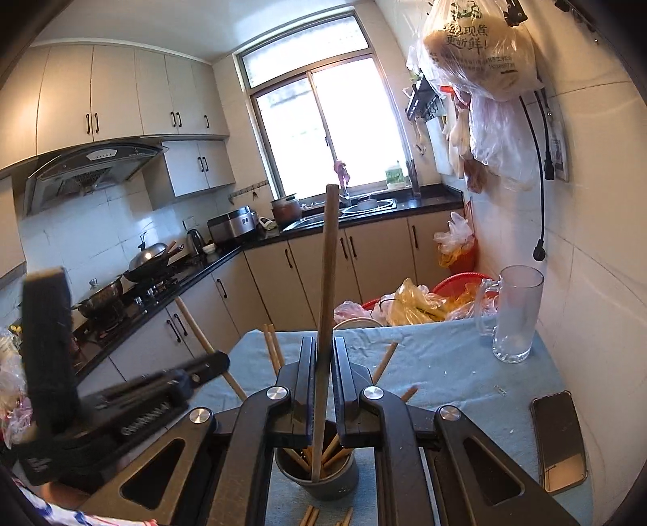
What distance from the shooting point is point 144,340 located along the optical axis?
873mm

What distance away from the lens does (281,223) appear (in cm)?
186.6

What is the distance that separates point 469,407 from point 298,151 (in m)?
2.081

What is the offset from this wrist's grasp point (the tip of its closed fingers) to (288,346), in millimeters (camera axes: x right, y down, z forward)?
(-73, 120, 429)

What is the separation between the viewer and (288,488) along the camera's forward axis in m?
0.244

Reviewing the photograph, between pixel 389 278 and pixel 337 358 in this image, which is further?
pixel 389 278

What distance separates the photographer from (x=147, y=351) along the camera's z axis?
0.873 m

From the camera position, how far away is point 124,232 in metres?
1.251

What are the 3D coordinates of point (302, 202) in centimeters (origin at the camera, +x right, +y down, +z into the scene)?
(-13.9, -65.6, 205.0)

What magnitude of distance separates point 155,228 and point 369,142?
1746 mm

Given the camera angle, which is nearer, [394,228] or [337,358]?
[337,358]

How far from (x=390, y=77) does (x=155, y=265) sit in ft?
6.647

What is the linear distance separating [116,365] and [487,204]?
5.296 ft

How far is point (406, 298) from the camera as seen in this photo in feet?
2.553

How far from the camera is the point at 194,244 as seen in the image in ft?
5.655

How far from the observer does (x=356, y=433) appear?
0.066 meters

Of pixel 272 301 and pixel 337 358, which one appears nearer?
pixel 337 358

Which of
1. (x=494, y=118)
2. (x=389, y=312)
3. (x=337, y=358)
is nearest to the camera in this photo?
(x=337, y=358)

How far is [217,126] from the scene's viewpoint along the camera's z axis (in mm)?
1661

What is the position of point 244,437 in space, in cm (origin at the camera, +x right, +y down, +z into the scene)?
(-2.1, 4.3, 5.6)

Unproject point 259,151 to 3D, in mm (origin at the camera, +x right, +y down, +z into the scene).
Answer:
(-506, -1081, 1853)

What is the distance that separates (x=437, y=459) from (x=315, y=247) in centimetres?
147.4

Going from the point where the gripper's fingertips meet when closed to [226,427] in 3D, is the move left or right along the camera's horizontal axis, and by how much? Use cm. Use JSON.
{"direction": "left", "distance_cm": 3.0}

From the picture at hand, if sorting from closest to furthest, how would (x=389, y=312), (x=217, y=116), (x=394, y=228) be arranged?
(x=389, y=312)
(x=394, y=228)
(x=217, y=116)

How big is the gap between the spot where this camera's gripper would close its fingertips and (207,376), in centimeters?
9.4

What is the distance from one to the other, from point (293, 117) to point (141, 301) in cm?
178.7

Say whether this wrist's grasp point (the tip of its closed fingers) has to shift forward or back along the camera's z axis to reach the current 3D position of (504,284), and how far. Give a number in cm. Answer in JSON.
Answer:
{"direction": "forward", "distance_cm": 17.1}
